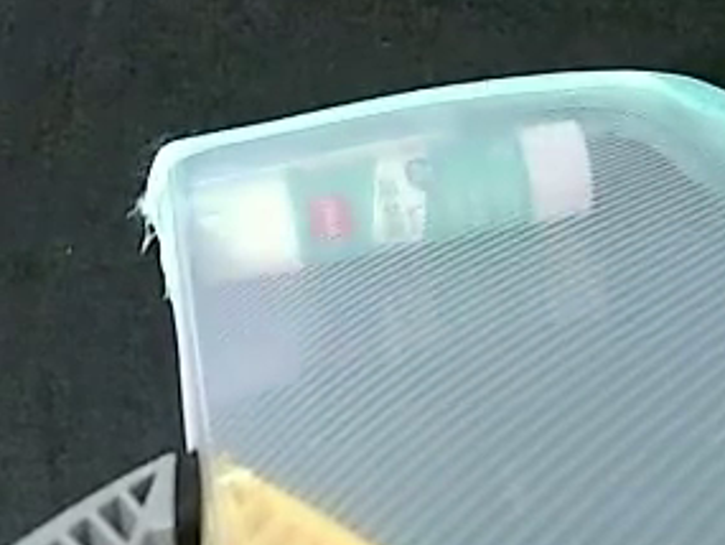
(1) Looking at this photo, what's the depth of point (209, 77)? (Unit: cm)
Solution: 26.2
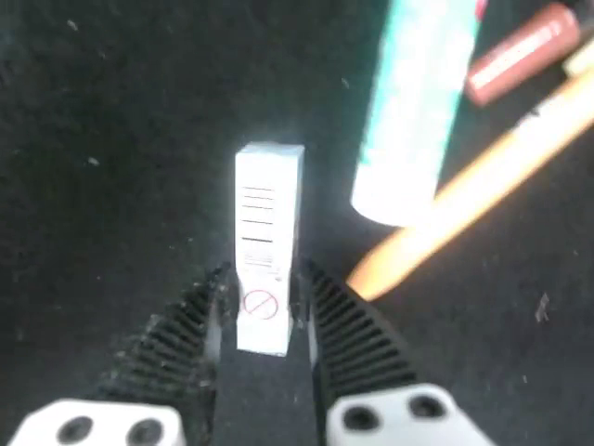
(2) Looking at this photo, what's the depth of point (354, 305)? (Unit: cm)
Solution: 11.0
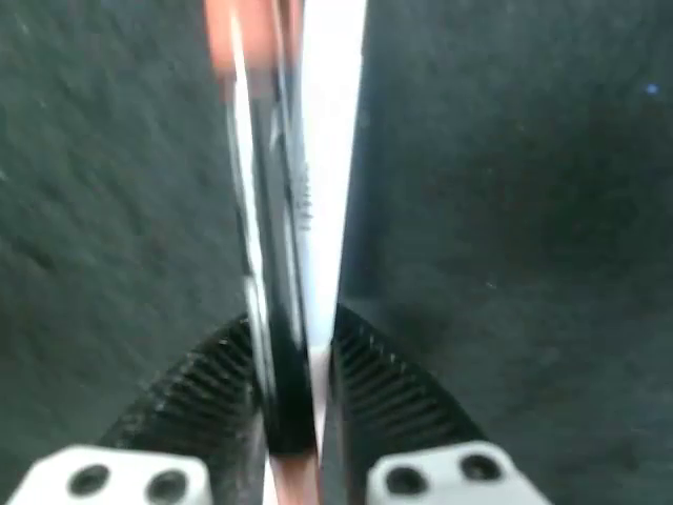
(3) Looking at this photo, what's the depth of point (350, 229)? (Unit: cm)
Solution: 12.4
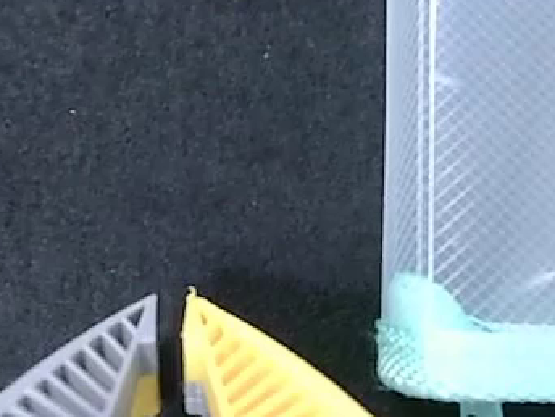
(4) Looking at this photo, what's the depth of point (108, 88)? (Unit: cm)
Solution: 14.0
